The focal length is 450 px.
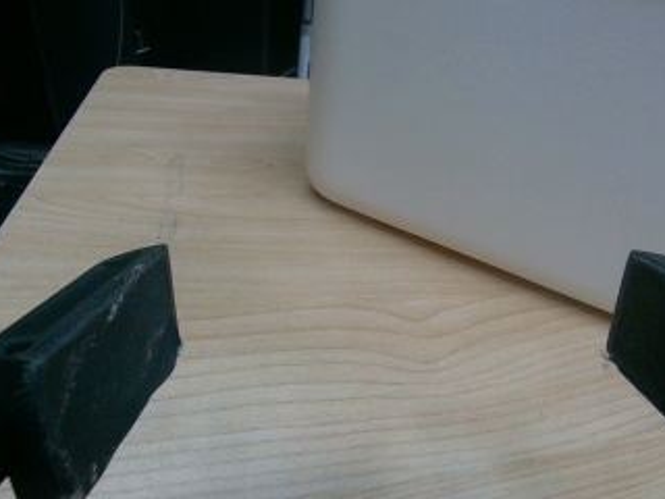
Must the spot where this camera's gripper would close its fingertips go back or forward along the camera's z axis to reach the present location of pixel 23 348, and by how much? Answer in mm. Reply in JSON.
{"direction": "back", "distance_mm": 53}

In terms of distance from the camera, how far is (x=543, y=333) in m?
0.218

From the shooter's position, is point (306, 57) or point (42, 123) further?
point (306, 57)

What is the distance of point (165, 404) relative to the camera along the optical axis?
0.168m

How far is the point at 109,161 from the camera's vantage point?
30.4cm

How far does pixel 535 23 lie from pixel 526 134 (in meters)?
0.044

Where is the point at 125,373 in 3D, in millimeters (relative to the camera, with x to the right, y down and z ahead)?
(-35, 21, 78)

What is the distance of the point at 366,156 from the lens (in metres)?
0.244

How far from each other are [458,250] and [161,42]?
5.692ft

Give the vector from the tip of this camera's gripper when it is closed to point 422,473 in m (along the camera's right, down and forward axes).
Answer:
(0.017, 0.071, 0.043)

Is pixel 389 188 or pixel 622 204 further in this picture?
pixel 389 188

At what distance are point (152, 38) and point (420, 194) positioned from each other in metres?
1.694

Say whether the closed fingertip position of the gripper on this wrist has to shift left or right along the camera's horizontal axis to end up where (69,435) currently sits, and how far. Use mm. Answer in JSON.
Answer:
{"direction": "left", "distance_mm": 51}

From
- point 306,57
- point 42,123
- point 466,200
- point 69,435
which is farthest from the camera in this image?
point 306,57

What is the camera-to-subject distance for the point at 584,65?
172 mm

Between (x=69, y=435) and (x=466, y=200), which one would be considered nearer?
(x=69, y=435)

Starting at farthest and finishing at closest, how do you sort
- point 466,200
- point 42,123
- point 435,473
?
1. point 42,123
2. point 466,200
3. point 435,473

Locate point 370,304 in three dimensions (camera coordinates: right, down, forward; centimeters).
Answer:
(1.9, 2.7, 22.1)

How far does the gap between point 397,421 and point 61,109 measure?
139.1cm

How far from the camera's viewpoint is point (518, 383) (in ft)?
0.630

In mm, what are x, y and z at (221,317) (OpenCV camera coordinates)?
(-50, 30, 205)

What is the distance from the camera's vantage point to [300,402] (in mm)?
174

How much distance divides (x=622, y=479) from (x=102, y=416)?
17.9 cm

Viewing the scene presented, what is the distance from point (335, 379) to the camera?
7.27 inches

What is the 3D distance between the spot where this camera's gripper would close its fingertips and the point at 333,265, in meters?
0.130

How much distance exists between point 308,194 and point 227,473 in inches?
7.29

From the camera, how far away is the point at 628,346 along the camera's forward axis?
84mm
